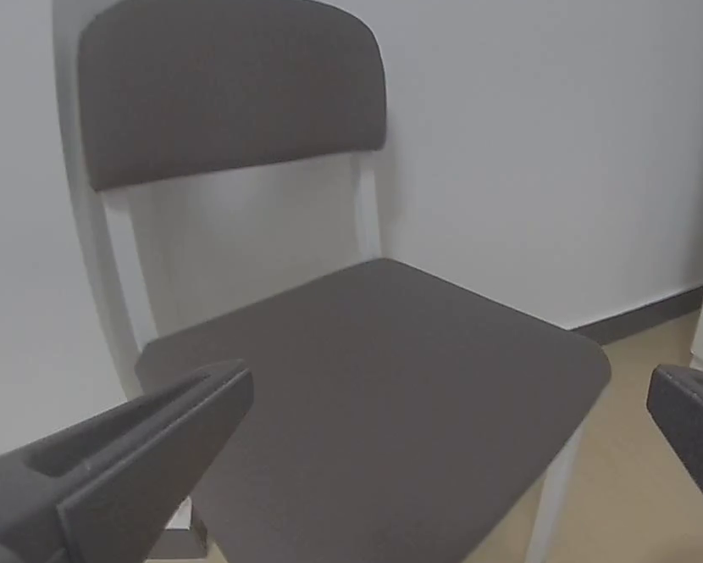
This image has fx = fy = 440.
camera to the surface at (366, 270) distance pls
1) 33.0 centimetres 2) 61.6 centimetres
2
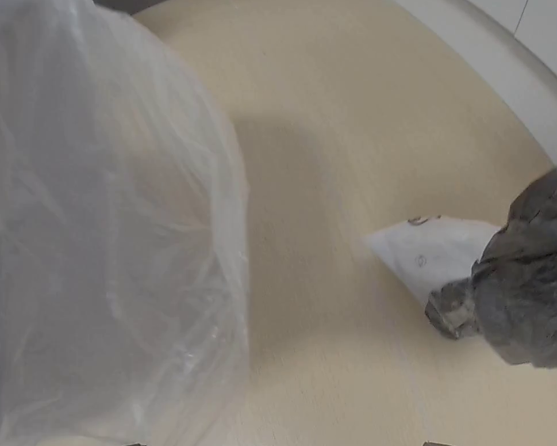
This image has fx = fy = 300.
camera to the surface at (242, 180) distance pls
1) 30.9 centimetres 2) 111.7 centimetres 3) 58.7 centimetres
1
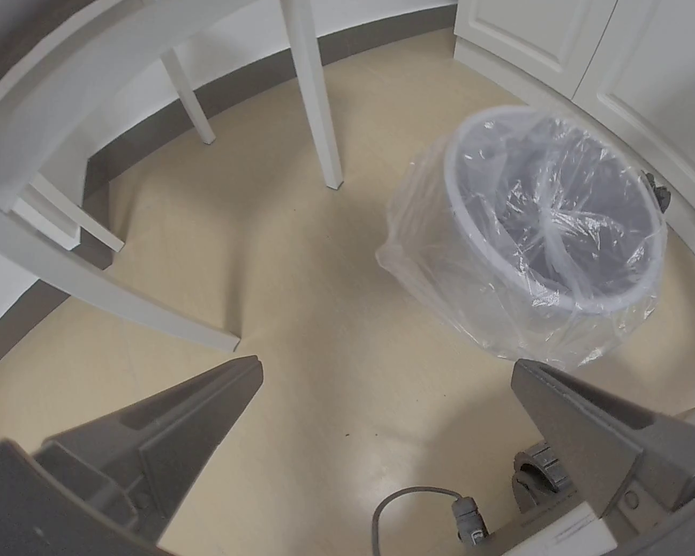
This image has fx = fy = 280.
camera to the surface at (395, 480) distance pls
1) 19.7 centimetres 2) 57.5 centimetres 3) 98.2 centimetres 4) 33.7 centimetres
4
